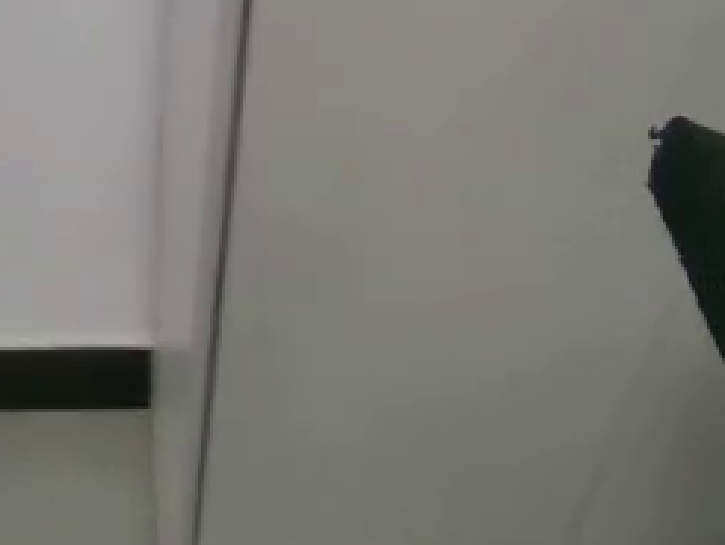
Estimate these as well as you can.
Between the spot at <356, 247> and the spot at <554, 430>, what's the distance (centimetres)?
roughly 18.3 centimetres
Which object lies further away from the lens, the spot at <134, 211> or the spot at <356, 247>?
the spot at <134, 211>
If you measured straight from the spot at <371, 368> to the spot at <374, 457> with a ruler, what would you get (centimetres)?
roughly 6.6 centimetres
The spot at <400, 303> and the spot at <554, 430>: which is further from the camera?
the spot at <554, 430>
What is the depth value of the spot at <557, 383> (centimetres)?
roughly 50.9 centimetres
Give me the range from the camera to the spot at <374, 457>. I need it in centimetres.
roughly 51.0 centimetres
